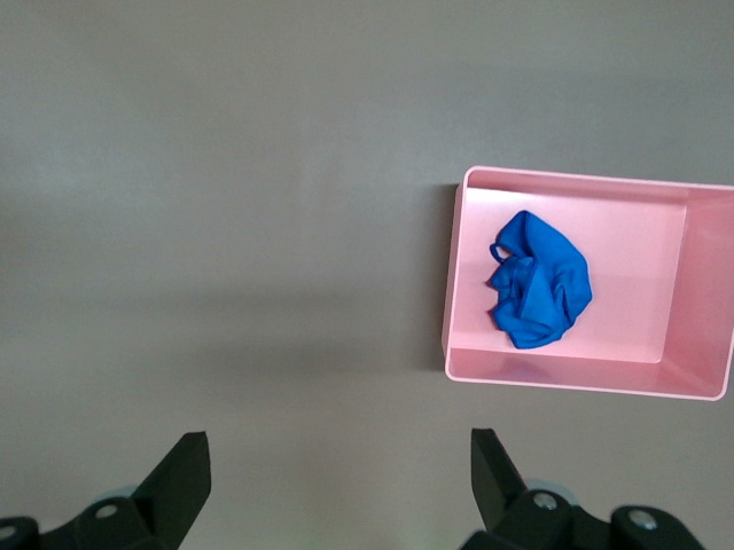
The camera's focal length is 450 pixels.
Q1. Say the depth of the spot at <671, 47>.
A1. 55.1 cm

Q2. Estimate depth: the spot at <314, 151>.
A2. 57.8 cm

Q3. i need the depth for the spot at <170, 471>
A3. 12.3 cm

Q4. Depth comparison between the spot at <397, 37> and the spot at <305, 528>: which is farther?
A4. the spot at <305, 528>

Q5. Range to the spot at <286, 262>?
A5. 59.9 cm

Q6. How far into the scene is the spot at <240, 391>, counting from the camera?
A6. 62.6 cm

Q7. Please give distance of the spot at <286, 262> from the spot at <305, 528>.
A7. 39.7 cm

